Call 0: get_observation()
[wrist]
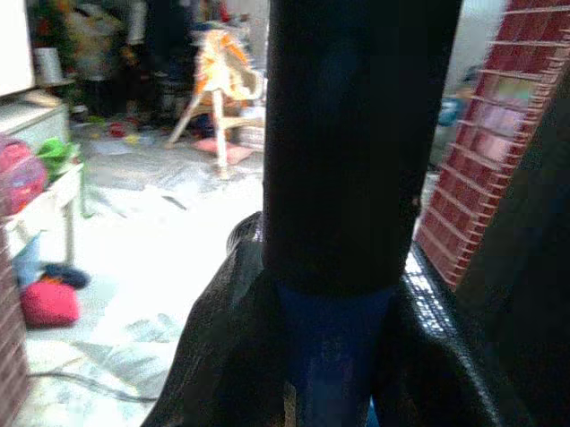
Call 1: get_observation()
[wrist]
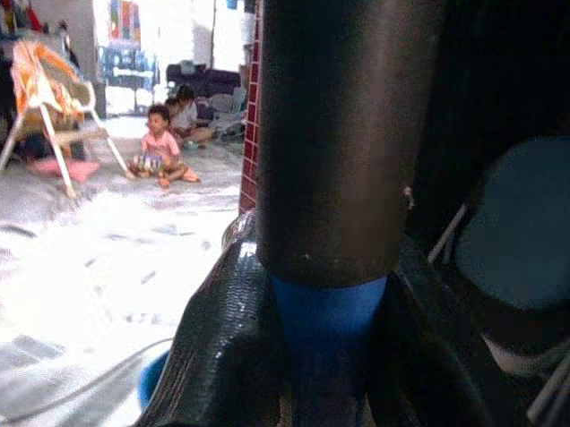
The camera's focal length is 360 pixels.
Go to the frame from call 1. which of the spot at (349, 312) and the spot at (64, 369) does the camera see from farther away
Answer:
the spot at (64, 369)
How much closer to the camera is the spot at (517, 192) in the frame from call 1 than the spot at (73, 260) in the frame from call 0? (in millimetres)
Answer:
300 millimeters
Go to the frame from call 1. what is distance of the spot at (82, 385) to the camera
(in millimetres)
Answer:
1012 millimeters
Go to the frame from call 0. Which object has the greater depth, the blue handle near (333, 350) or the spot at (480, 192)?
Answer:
the spot at (480, 192)
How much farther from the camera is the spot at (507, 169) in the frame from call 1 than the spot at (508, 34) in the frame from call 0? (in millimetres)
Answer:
333 millimeters
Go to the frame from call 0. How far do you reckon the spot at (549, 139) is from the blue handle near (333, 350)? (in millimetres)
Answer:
665 millimeters
